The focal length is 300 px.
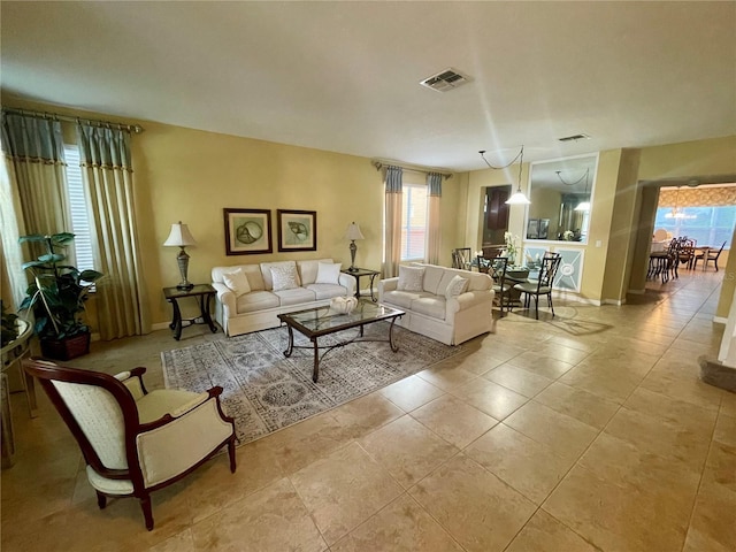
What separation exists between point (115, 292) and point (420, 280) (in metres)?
4.03

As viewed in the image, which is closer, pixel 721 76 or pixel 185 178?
pixel 721 76

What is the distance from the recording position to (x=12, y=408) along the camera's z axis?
2.50 metres

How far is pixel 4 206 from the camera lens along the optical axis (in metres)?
2.88

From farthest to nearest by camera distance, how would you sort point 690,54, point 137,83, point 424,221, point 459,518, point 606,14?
point 424,221 > point 137,83 > point 690,54 > point 606,14 > point 459,518

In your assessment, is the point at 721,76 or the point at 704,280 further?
the point at 704,280

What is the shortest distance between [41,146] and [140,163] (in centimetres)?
87

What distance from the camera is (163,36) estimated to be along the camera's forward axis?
2146mm

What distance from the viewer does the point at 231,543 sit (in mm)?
1457

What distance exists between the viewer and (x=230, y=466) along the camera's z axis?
188cm

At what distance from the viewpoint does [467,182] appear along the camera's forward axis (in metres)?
7.58

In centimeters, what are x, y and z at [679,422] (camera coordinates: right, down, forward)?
(238, 112, 233)

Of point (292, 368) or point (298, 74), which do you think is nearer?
point (298, 74)

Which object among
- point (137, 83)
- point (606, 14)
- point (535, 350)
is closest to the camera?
point (606, 14)

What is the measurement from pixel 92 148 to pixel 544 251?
7.52 metres

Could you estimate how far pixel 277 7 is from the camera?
1858 millimetres

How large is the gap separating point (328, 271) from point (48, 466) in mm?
3715

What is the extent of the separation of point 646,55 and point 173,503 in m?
4.36

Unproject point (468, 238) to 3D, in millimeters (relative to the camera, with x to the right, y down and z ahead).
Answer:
(2565, -953, 7766)

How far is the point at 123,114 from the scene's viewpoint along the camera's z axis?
3664 millimetres

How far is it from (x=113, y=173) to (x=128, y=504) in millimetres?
3656

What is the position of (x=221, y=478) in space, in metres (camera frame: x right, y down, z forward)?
(-0.88, 1.22, 1.83)

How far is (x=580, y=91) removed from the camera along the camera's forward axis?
9.62 ft
